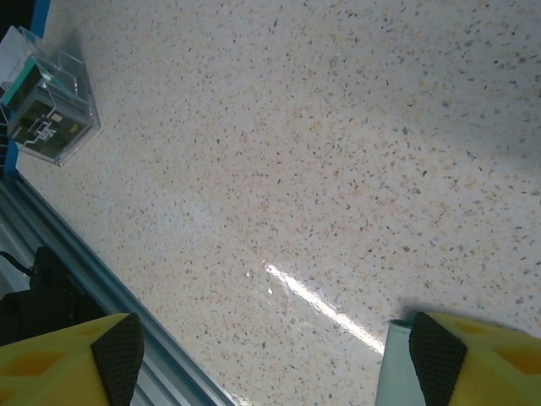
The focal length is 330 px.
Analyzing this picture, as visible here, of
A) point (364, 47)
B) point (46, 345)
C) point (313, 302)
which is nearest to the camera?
point (46, 345)

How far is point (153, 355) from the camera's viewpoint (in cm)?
34.0

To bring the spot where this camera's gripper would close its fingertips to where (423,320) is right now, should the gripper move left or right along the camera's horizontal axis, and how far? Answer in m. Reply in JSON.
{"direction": "right", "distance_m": 0.038}

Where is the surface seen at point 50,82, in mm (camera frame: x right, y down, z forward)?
(-250, -140, 370)

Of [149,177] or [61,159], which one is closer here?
[149,177]

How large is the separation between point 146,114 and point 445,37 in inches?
10.98

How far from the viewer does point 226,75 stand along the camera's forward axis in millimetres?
287

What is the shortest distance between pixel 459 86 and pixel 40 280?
1.721 feet

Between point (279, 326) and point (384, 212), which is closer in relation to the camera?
point (384, 212)

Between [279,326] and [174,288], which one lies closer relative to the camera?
[279,326]

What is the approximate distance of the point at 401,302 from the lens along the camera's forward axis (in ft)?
0.689

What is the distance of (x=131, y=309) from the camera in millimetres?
363

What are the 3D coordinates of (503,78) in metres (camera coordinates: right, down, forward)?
(0.128, -0.071, 0.181)

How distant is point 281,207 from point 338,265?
0.062 metres

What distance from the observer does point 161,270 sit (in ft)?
1.095

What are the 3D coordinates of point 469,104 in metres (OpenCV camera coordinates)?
(0.114, -0.059, 0.190)

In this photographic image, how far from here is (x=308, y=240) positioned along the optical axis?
24.5 centimetres

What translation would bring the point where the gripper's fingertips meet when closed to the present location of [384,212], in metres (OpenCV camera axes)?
(0.072, -0.030, 0.123)

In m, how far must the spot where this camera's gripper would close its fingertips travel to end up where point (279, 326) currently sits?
0.176

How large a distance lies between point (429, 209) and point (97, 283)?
1.241ft

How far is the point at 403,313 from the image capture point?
0.209 m

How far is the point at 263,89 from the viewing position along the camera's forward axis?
26.6 cm

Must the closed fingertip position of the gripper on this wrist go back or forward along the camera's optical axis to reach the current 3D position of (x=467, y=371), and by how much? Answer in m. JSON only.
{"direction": "back", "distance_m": 0.025}

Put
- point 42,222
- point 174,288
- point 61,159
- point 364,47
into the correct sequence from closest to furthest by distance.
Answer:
point 364,47
point 174,288
point 61,159
point 42,222

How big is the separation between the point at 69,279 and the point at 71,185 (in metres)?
0.120

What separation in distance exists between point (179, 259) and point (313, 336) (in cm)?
14.8

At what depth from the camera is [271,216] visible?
26.2 centimetres
